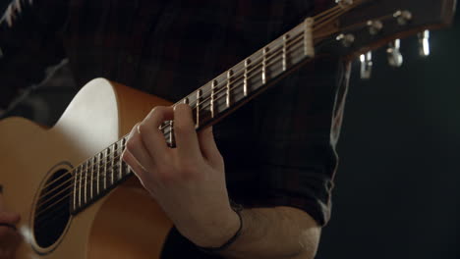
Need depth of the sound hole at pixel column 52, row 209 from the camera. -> About 114.6 centimeters.
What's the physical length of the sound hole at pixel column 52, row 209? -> About 10.8 centimeters.
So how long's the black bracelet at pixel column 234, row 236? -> About 6.7 centimeters.
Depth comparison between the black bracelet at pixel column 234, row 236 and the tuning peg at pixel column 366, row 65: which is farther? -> The black bracelet.
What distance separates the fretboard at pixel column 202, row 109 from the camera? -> About 96.1 centimeters.
